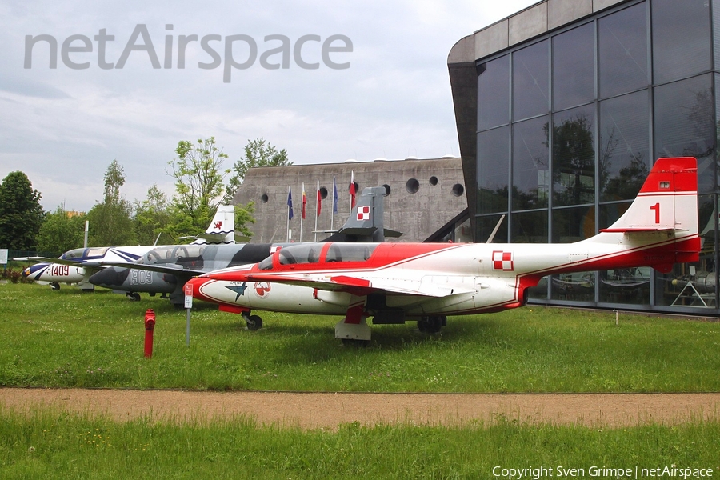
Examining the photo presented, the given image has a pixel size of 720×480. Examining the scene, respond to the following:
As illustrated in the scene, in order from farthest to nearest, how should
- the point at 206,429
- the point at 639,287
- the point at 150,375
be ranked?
the point at 639,287 > the point at 150,375 > the point at 206,429

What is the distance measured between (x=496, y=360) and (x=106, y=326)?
10.3 meters

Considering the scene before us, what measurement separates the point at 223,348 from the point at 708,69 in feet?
47.1

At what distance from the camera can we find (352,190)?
31.6 metres

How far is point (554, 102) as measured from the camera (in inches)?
756

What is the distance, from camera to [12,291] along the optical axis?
26234mm

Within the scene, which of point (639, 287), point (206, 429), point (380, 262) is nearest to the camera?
point (206, 429)

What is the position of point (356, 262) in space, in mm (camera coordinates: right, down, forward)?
(-84, 514, 12969)

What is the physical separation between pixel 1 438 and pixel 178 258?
573 inches

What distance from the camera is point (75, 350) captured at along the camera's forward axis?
10.5m

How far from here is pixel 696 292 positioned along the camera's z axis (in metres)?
15.0

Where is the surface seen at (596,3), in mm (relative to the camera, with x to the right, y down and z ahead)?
(7620, -7620, 17891)

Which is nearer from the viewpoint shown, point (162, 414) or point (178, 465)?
point (178, 465)

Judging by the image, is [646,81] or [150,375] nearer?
[150,375]

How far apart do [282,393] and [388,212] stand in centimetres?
2578

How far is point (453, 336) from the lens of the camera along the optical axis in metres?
13.0

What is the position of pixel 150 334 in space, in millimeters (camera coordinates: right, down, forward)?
(-3860, 1728, 10203)

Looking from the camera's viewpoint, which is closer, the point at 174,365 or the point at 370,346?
the point at 174,365

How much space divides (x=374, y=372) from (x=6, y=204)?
6005 cm

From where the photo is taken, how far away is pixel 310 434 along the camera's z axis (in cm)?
569

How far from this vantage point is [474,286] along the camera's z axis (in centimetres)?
1196

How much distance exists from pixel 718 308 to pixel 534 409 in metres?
10.3

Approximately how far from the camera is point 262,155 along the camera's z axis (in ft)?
236
